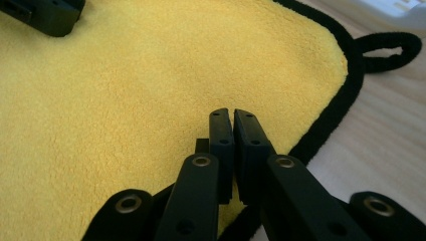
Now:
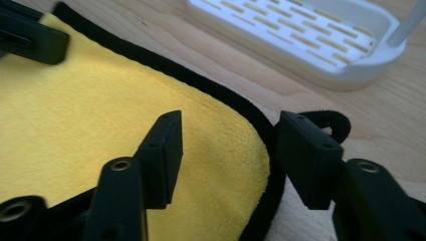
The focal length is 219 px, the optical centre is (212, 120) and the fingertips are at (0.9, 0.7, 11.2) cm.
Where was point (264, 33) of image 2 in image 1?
out of view
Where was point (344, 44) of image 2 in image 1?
out of view
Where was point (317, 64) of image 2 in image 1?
[378, 6]
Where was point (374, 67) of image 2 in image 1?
out of view
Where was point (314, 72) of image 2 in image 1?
[374, 16]
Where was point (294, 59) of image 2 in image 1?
[355, 3]
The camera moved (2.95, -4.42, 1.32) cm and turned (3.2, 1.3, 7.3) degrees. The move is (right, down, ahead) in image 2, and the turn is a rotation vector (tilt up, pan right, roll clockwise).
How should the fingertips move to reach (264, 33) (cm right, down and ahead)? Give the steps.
In image 1: out of view, so can't triangulate
Estimated depth ≈ 15.2 cm
Right of the camera = (x - centre x) * depth / focal length = (264 - 212) * 15.2 / 219 = 3.6 cm
Down from the camera = (y - centre y) * depth / focal length = (33 - 120) * 15.2 / 219 = -6.0 cm
From the fingertips = (right, down, depth) - fingertips = (3.6, -6.0, 15.2) - (0.9, 0.7, 11.2) = (2.7, -6.7, 4.0) cm
Between the fingers? no
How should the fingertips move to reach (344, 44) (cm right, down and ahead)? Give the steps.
In image 1: out of view, so can't triangulate
Estimated depth ≈ 15.0 cm
Right of the camera = (x - centre x) * depth / focal length = (344 - 212) * 15.0 / 219 = 9.0 cm
Down from the camera = (y - centre y) * depth / focal length = (44 - 120) * 15.0 / 219 = -5.2 cm
From the fingertips = (right, down, depth) - fingertips = (9.0, -5.2, 15.0) - (0.9, 0.7, 11.2) = (8.1, -5.9, 3.8) cm
Between the fingers? no
